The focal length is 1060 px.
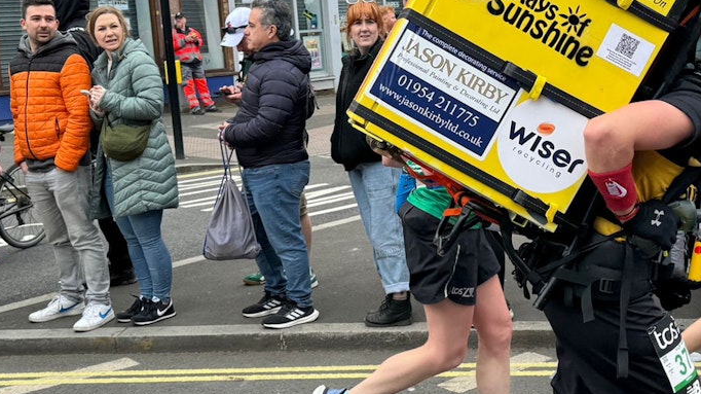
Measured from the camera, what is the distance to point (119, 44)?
21.6 ft

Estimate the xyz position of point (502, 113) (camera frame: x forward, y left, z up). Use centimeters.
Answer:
(259, -37, 20)

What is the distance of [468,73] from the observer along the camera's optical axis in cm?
260

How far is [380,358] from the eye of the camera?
19.3ft

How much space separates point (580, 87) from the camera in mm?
2545

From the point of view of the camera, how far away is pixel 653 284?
276cm

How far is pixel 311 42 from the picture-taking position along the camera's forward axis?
24.4m

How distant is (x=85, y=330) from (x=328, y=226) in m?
3.43

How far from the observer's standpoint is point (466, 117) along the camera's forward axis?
261 cm

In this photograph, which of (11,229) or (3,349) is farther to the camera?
(11,229)

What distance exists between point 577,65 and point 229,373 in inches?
145

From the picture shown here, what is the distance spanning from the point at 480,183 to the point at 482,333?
1.62m

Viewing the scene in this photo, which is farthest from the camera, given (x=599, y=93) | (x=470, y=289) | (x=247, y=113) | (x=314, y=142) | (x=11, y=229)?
(x=314, y=142)

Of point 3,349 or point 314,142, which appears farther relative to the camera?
point 314,142

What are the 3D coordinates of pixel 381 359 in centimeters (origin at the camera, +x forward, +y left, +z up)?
(587, -18, -91)

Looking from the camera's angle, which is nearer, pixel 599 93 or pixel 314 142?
pixel 599 93

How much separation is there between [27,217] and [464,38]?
8274mm

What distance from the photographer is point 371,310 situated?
6.61m

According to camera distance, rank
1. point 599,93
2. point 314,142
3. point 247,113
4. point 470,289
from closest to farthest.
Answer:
point 599,93, point 470,289, point 247,113, point 314,142

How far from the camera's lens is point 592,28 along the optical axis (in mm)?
2501

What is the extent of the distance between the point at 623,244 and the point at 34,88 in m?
4.92

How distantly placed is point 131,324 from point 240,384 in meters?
1.38

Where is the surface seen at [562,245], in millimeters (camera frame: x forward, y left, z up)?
(2759, -560, -127)
